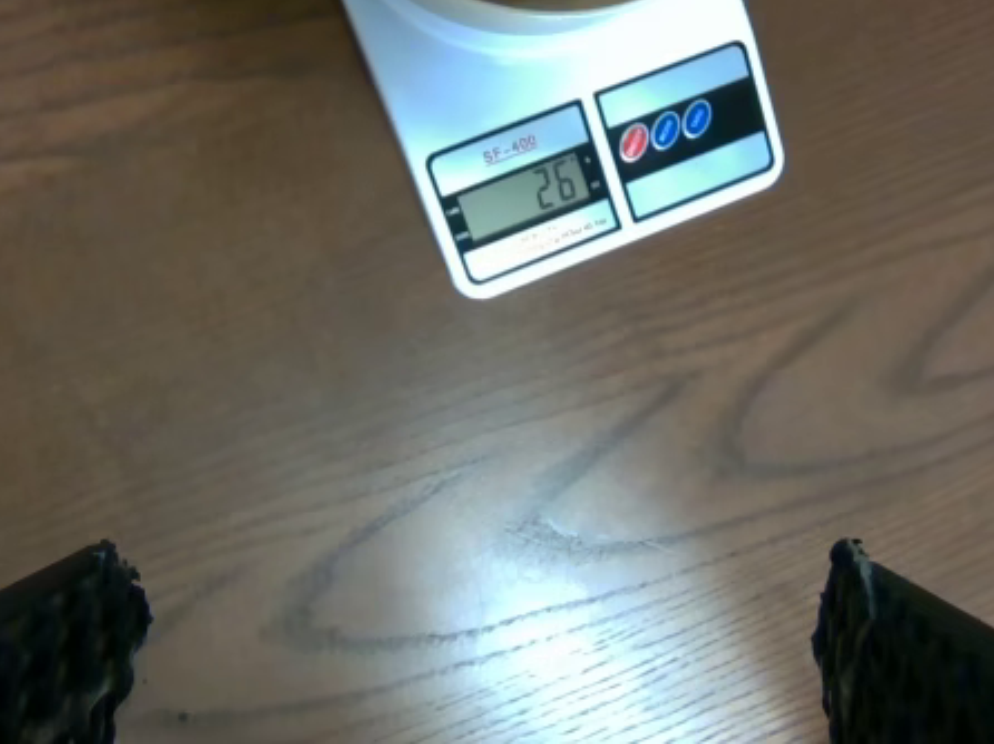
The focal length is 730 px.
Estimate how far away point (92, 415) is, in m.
0.296
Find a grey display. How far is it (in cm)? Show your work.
Pixel: (542, 188)
Endpoints: (466, 218), (583, 173)
Size in pixels = sqrt((583 - 466)**2 + (218 - 173)**2) = 125 px
Real size ~ 5.1 cm
Depth = focal length * real size / size in pixels = 730 * 5.1 / 125 = 29.8 cm
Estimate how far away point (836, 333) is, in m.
0.331
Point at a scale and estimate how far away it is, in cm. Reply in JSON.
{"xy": [587, 132], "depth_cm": 29.1}
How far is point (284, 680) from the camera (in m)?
0.314
